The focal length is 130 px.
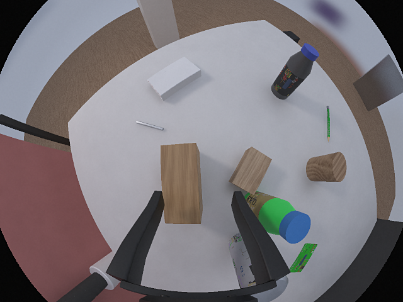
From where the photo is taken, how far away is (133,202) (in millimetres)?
222

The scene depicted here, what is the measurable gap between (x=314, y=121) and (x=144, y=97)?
0.394 metres

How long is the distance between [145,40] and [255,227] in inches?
90.91

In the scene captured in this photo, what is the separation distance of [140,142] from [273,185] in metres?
0.264

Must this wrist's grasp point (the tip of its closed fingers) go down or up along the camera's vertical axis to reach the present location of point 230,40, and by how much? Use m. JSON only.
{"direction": "up", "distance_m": 0.360}

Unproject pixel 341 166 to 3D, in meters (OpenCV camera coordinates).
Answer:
(0.244, 0.026, 0.140)

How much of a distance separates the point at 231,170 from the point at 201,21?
240.2 cm

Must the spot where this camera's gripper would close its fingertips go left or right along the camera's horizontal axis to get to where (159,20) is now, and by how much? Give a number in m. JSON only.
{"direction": "left", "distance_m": 0.457}

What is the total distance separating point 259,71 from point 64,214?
2.238 feet

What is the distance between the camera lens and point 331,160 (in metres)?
0.146

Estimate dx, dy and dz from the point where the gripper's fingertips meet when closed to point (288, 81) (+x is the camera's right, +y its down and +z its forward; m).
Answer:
(0.164, -0.178, 0.054)

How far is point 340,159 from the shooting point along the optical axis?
0.142m

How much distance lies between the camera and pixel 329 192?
203mm

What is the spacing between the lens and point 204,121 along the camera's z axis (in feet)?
0.792

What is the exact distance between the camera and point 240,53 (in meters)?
0.269

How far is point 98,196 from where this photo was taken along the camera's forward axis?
22.6cm

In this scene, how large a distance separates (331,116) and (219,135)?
32.1cm

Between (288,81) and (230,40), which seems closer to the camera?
(288,81)

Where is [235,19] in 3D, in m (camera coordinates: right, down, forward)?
(0.573, -2.192, 1.417)

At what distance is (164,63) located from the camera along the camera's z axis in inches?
10.71

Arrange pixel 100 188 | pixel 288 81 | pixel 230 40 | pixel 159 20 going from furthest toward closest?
1. pixel 159 20
2. pixel 230 40
3. pixel 100 188
4. pixel 288 81

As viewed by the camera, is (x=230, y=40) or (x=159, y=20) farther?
(x=159, y=20)

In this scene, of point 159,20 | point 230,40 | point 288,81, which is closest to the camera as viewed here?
point 288,81

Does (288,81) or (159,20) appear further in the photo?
(159,20)

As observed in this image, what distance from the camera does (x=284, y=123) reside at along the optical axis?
234mm

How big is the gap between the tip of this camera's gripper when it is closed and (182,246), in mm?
149

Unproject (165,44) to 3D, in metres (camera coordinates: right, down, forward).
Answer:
(-0.453, -1.368, 1.283)
